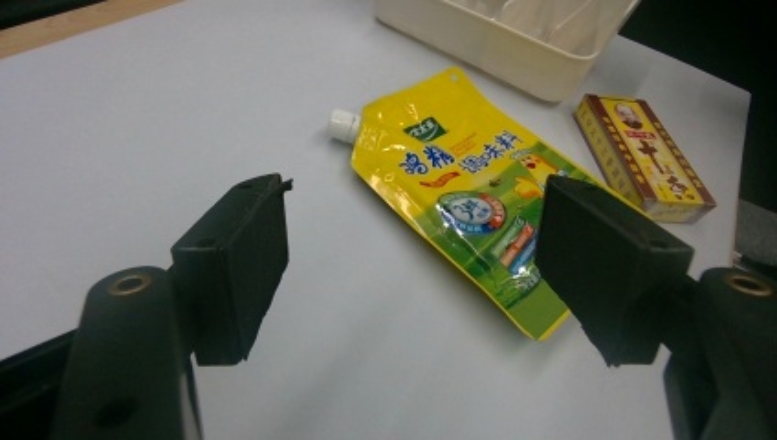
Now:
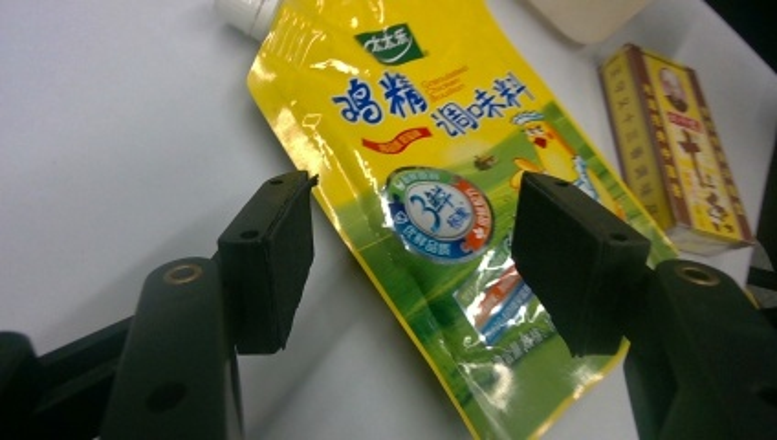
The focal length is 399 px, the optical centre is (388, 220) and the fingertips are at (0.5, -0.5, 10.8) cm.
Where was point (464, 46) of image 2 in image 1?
[471, 121]
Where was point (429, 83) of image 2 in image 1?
[453, 146]
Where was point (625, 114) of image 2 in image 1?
[596, 139]
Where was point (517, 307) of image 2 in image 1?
[529, 254]
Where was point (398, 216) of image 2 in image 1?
[448, 217]
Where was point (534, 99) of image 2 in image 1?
[523, 142]
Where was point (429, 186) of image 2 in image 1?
[463, 199]
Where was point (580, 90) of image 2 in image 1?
[561, 131]
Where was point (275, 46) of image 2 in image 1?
[362, 144]
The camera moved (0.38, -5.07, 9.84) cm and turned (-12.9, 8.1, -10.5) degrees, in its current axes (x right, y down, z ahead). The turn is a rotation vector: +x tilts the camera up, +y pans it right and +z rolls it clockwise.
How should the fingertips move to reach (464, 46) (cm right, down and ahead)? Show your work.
Same point in image 1: (471, 121)
Lens distortion: small
With the camera's turn undone = (471, 121) rotated by (12.9, -8.1, 10.5) degrees = (444, 35)
Disparity in x = 444 - 464 = -20 px
Pixels from centre = 444 - 388 = 56 px
Depth = (focal length · move right - pixels from centre · move ahead) / disparity = (399 · 0.38 - 56 · 9.84) / (-20) = (151.62 - 551.04) / (-20) = -399.42 / (-20) = 20.0 cm
Right of the camera = (x - centre x) · depth / focal length = (464 - 388) · 20.0 / 399 = 3.8 cm
Down from the camera = (y - centre y) · depth / focal length = (46 - 220) · 20.0 / 399 = -8.7 cm
From the fingertips = (right, down, depth) - fingertips = (3.8, -8.7, 20.0) - (0.5, -0.5, 10.8) = (3.3, -8.2, 9.2) cm
Between the fingers? no
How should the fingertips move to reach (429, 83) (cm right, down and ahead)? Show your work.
Same point in image 1: (453, 146)
Lens distortion: small
With the camera's turn undone = (453, 146) rotated by (12.9, -8.1, 10.5) degrees = (420, 59)
Disparity in y = 59 - 83 = -24 px
Pixels from centre = 59 - 220 = -161 px
Depth = (focal length · move down - pixels from centre · move ahead) / disparity = (399 · (-5.07) - (-161) · 9.84) / (-24) = (-2022.93 - (-1584.24)) / (-24) = -438.69 / (-24) = 18.3 cm
Right of the camera = (x - centre x) · depth / focal length = (429 - 388) · 18.3 / 399 = 1.9 cm
Down from the camera = (y - centre y) · depth / focal length = (83 - 220) · 18.3 / 399 = -6.3 cm
From the fingertips = (right, down, depth) - fingertips = (1.9, -6.3, 18.3) - (0.5, -0.5, 10.8) = (1.4, -5.8, 7.5) cm
Between the fingers? no
